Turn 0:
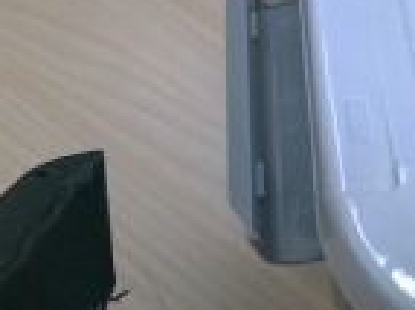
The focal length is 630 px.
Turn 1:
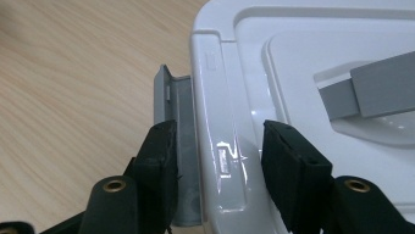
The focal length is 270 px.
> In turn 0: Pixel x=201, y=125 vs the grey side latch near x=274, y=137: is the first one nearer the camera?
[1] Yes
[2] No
2
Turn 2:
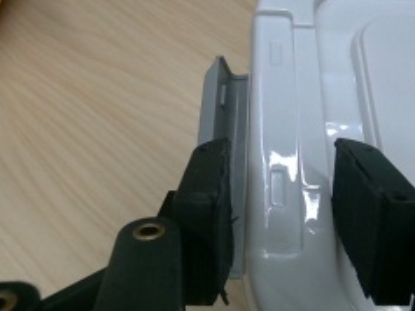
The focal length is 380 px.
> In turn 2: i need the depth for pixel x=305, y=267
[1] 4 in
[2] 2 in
1
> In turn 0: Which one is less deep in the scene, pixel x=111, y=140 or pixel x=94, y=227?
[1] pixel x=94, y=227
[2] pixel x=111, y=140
1
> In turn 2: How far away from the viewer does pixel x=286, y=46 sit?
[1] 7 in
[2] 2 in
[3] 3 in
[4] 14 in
1
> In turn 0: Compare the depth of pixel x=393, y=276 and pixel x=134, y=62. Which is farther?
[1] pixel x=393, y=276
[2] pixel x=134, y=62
2
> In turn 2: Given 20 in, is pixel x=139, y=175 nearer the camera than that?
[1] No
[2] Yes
2
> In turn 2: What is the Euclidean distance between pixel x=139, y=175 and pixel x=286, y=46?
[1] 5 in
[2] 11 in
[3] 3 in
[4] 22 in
1
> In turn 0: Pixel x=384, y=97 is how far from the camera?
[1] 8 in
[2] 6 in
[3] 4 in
2
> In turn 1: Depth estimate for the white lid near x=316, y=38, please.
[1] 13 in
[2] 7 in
2
